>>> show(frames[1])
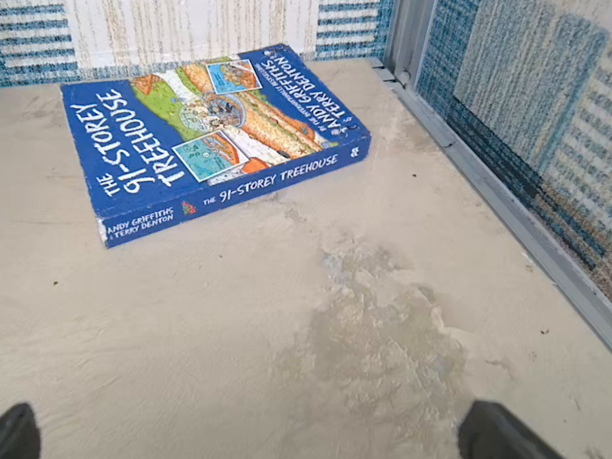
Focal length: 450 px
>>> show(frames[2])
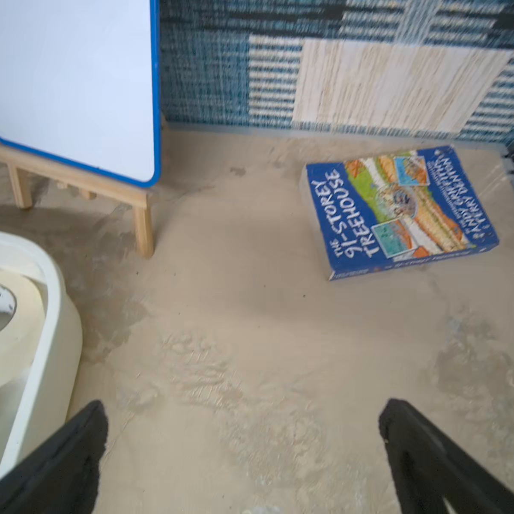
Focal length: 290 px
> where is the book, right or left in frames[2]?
right
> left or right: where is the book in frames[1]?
left
